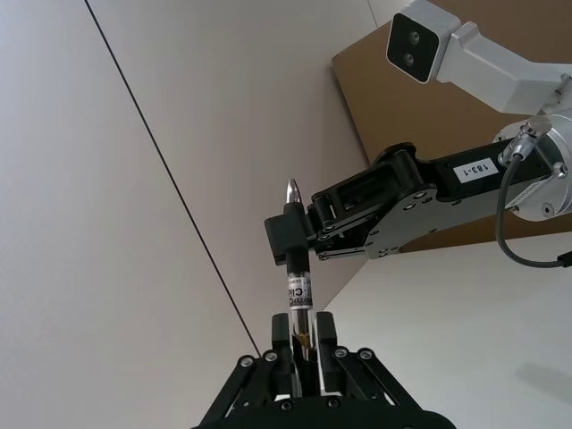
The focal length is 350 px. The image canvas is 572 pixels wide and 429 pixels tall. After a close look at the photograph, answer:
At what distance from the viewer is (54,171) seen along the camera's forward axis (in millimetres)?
436

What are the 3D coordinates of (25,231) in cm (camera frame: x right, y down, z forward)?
(-30.3, 2.6, 40.3)

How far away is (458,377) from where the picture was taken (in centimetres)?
44.6

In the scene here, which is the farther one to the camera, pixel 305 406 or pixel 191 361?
pixel 191 361

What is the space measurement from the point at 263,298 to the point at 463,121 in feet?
1.889

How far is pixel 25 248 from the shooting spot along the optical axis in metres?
0.400

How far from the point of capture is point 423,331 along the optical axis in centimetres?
55.8

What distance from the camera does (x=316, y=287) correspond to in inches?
28.99

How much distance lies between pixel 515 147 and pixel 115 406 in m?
0.499

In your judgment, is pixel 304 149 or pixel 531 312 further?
pixel 304 149

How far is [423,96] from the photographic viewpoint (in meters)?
0.803

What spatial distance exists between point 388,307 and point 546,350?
25.4 centimetres

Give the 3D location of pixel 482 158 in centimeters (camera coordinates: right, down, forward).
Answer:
(9.6, -2.5, 17.3)

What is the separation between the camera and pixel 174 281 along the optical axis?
1.703 ft

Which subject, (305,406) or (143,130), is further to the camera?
(143,130)

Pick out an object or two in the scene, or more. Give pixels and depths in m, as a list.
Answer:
- pen (297,295): 0.171 m

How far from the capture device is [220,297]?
569 mm

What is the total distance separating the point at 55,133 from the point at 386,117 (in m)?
0.702
